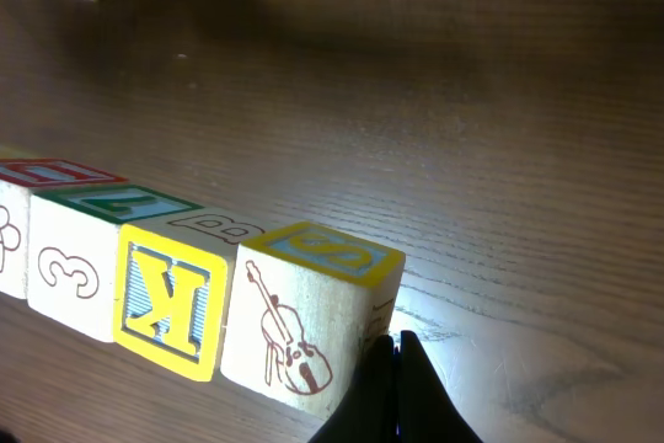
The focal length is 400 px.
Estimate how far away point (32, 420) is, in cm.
32.4
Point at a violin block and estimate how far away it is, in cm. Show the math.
Location: (304, 323)
Edge pixels: (233, 292), (374, 338)
Size in pixels = sqrt((374 - 233)^2 + (338 - 292)^2) = 148 px
Real size ≈ 3.2 cm
Distance = focal length * real size / size in pixels = 400 * 3.2 / 148 = 8.6 cm
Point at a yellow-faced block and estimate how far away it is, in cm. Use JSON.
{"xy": [169, 295], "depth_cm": 9.1}
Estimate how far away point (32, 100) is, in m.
0.261
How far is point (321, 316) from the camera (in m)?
0.080
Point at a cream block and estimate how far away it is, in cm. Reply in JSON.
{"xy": [68, 277], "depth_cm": 10.0}
